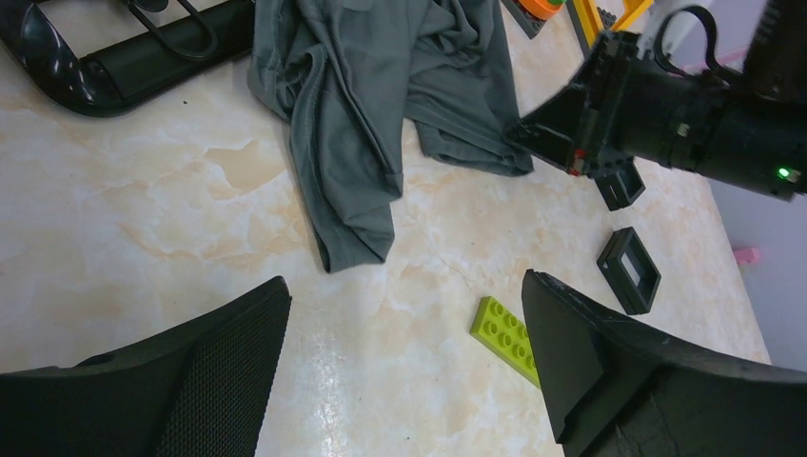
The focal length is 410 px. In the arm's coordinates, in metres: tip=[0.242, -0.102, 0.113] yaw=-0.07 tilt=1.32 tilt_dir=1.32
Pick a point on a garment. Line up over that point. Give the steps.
Garment: pixel (365, 62)
Spot straight below the gripper: (304, 322)
Error right in the image ≈ 0.011 m
Error up in the image ≈ 0.165 m
Image right, in the arm's axes = (cos(yaw), sin(yaw)) = (cos(-0.07), sin(-0.07)) = (0.998, -0.070)
Image up, in the arm's axes = (-sin(yaw), cos(yaw)) = (0.070, 0.998)
Move = error right × image right + error up × image up = 0.011 × (0.998, -0.070) + 0.165 × (0.070, 0.998) = (0.023, 0.164) m
New position = tip + move = (0.242, -0.102) + (0.023, 0.164) = (0.265, 0.062) m
Distance to move = √(0.023² + 0.164²) = 0.166 m
Lined up to begin with (within 0.02 m)? 0.166 ≥ 0.02, so no
